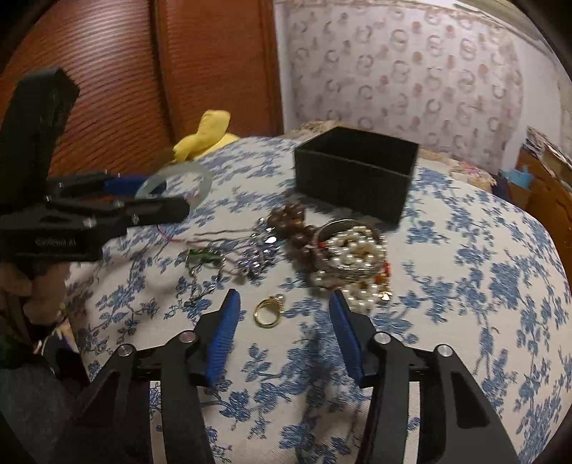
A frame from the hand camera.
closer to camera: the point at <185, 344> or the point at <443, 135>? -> the point at <185, 344>
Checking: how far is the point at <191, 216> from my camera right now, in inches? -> approximately 9.8 inches
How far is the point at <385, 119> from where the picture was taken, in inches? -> approximately 65.6 inches
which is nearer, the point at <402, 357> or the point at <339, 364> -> the point at <402, 357>
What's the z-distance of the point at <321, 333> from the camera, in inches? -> approximately 5.4 inches
